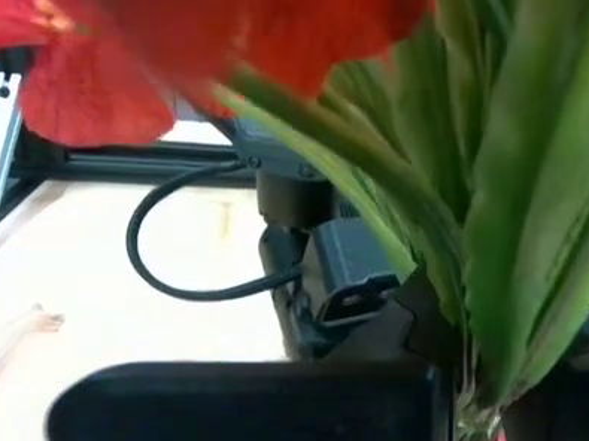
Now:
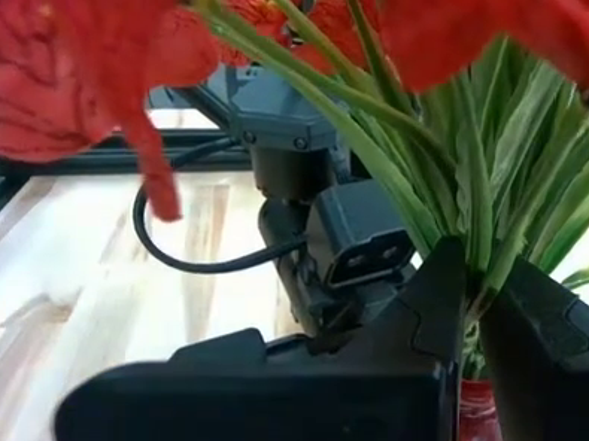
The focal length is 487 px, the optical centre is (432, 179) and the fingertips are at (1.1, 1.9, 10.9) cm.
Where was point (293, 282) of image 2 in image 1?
[286, 314]
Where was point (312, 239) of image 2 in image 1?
[308, 272]
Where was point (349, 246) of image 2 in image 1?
[344, 286]
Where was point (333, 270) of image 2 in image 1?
[325, 309]
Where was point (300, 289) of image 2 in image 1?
[292, 323]
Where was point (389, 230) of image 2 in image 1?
[386, 272]
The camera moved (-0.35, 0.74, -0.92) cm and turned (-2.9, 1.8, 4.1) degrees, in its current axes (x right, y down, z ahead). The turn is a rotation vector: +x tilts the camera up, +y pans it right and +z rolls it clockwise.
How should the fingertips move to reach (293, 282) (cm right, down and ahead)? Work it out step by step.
In image 1: (286, 314)
Lens distortion: small
Without the rotation = (286, 314) rotated by (2.9, -1.8, -4.1) degrees = (280, 300)
Disparity in y = 300 - 282 = 18 px
Pixels from centre = 300 - 179 = 121 px
Depth = (focal length * move down - pixels from centre * move ahead) / disparity = (487 * 0.74 - 121 * (-0.92)) / 18 = (360.38 - (-111.32)) / 18 = 471.7 / 18 = 26.2 cm
Right of the camera = (x - centre x) * depth / focal length = (293 - 432) * 26.2 / 487 = -7.5 cm
Down from the camera = (y - centre y) * depth / focal length = (282 - 179) * 26.2 / 487 = 5.5 cm
Offset = (right, down, depth) - fingertips = (-7.5, 5.5, 26.2) - (1.1, 1.9, 10.9) = (-8.6, 3.6, 15.3) cm
Between the fingers? no
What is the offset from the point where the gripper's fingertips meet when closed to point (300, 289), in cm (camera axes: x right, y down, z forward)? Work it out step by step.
In image 1: (292, 323)
Lens distortion: small
Without the rotation = (292, 323) rotated by (2.9, -1.8, -4.1) degrees = (287, 308)
Disparity in y = 308 - 289 = 19 px
Pixels from centre = 308 - 179 = 129 px
Depth = (focal length * move down - pixels from centre * move ahead) / disparity = (487 * 0.74 - 129 * (-0.92)) / 19 = (360.38 - (-118.68)) / 19 = 479.06 / 19 = 25.2 cm
Right of the camera = (x - centre x) * depth / focal length = (300 - 432) * 25.2 / 487 = -6.8 cm
Down from the camera = (y - centre y) * depth / focal length = (289 - 179) * 25.2 / 487 = 5.7 cm
Offset = (right, down, depth) - fingertips = (-6.8, 5.7, 25.2) - (1.1, 1.9, 10.9) = (-7.9, 3.8, 14.3) cm
Between the fingers? no
